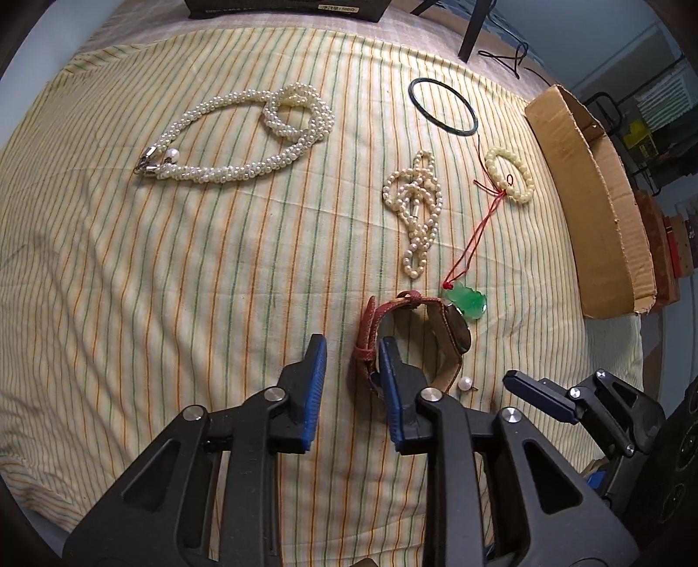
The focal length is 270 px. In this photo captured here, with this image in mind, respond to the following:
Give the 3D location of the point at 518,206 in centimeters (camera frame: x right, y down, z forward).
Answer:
(14.0, -5.8, 18.7)

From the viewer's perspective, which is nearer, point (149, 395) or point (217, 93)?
point (149, 395)

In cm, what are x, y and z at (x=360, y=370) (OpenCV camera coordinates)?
(0.5, 4.8, 12.9)

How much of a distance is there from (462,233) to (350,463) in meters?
0.154

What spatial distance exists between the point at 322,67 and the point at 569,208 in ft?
0.867

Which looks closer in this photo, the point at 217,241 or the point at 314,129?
the point at 217,241

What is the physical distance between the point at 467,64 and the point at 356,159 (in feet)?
0.841

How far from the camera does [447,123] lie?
0.612 feet

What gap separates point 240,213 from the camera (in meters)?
0.130

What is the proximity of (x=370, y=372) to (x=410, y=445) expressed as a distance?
59 mm

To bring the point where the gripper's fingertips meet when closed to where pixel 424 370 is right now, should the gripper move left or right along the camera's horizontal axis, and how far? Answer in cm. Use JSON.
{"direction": "right", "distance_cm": 4.2}

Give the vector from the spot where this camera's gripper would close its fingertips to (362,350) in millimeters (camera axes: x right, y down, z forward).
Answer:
(6, 0, -9)

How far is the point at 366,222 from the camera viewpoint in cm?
14.8

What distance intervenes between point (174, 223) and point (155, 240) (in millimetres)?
14

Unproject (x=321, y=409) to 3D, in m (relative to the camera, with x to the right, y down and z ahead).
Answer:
(-0.014, 0.067, 0.123)

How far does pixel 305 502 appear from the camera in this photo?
0.357 feet

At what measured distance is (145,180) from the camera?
11.7cm

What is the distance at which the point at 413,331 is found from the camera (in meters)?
0.143

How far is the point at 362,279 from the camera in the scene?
141 millimetres

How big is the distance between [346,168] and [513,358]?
17.0 cm

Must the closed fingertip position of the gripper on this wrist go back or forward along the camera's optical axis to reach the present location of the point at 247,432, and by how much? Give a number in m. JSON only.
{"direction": "back", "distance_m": 0.074}

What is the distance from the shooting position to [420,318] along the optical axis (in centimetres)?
14.5

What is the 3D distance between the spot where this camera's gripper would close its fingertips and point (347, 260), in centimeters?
4.3

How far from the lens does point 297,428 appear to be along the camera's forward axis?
6.4cm

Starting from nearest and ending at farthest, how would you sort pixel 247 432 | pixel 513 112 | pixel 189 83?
pixel 247 432
pixel 189 83
pixel 513 112

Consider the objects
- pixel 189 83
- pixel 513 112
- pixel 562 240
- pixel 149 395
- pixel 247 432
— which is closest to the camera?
pixel 247 432

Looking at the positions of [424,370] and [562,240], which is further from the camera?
[562,240]
